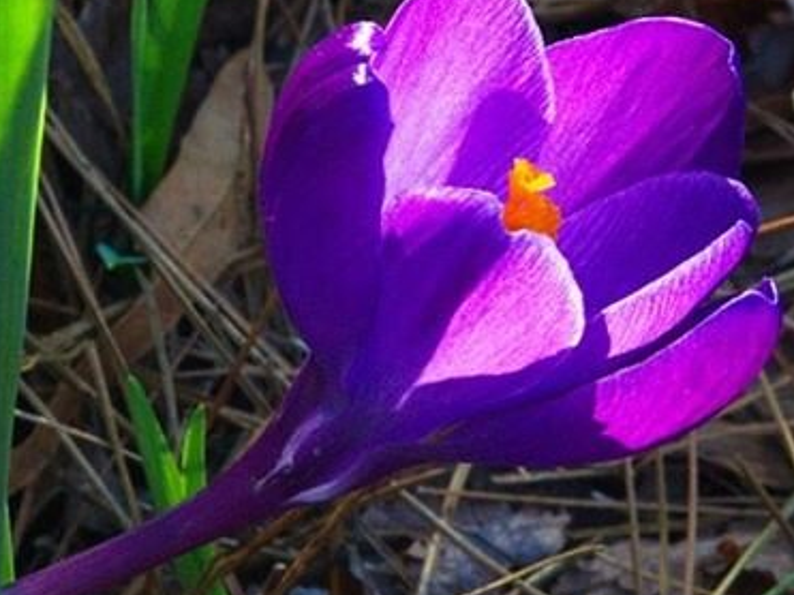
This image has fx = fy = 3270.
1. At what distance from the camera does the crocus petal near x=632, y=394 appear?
34 centimetres
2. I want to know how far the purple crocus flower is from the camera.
33 centimetres
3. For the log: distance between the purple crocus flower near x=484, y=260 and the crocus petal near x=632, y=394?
2 centimetres
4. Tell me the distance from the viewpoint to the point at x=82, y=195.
53 centimetres
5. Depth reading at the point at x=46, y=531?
49 centimetres
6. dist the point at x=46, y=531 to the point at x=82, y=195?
6 centimetres
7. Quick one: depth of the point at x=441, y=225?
33 centimetres
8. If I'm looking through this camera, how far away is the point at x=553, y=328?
33 centimetres
